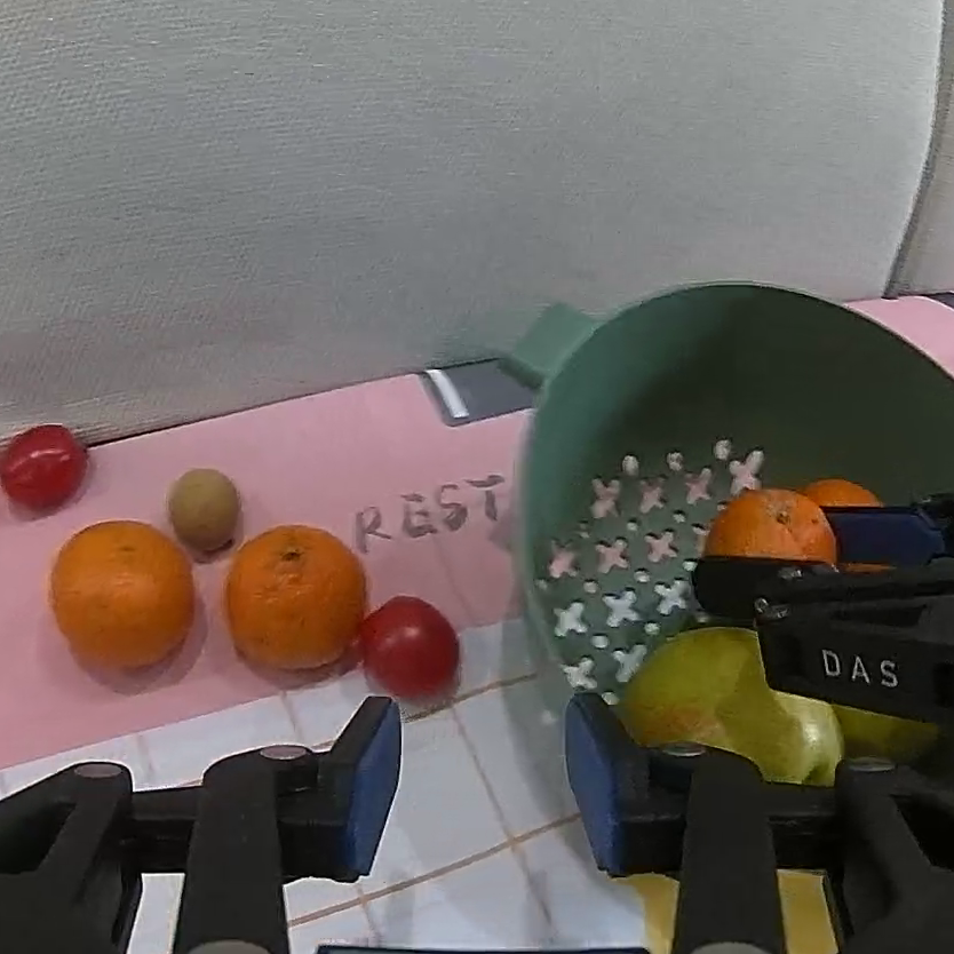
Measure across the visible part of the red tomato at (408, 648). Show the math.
Physical span ≈ 3.4 cm
Opposite edges: (371, 611), (451, 691)
Span in pixels = sqrt((451 - 371)^2 + (691 - 611)^2) = 113 px
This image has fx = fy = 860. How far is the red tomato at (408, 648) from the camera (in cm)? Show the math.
Distance = focal length * physical span / span in pixels = 860 * 3.4 / 113 = 25.9 cm
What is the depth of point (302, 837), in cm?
9.3
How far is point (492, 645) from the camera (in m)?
0.275
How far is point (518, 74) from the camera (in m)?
0.291
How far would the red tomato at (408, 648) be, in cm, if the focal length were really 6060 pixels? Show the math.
Distance = focal length * physical span / span in pixels = 6060 * 3.4 / 113 = 182.3 cm
